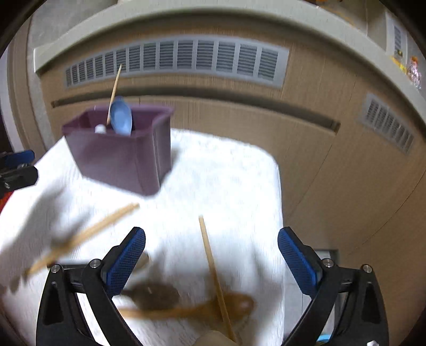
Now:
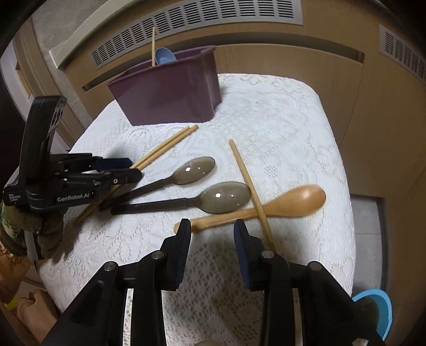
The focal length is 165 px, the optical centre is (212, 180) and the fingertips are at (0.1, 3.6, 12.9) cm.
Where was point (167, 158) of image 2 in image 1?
[106, 235]
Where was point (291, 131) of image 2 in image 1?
[236, 223]
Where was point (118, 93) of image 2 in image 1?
[71, 144]
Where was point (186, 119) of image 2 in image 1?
[132, 187]
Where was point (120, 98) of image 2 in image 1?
[72, 147]
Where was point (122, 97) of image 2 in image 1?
[74, 149]
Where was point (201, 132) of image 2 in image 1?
[141, 212]
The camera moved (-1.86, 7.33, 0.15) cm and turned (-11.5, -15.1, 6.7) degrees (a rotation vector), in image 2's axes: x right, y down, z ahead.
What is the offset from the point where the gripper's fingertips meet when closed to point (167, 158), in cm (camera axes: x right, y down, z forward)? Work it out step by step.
Same point in image 1: (106, 235)
Lens distortion: too large to triangulate
Depth by eye ≈ 21.0 cm
Right of the camera ≈ -5.9 cm
Down from the camera ≈ -2.9 cm
Offset = (right, down, depth) - fingertips = (-5.9, -2.9, 21.0) - (0.1, 3.6, 12.9) = (-6.0, -6.5, 8.1) cm
Between the fingers? no
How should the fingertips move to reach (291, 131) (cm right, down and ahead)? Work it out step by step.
Same point in image 1: (236, 223)
Lens distortion: too large to triangulate
Depth by eye ≈ 19.4 cm
Right of the camera ≈ 10.6 cm
Down from the camera ≈ -6.5 cm
Offset = (right, down, depth) - fingertips = (10.6, -6.5, 19.4) - (0.1, 3.6, 12.9) = (10.5, -10.1, 6.5) cm
Between the fingers? no
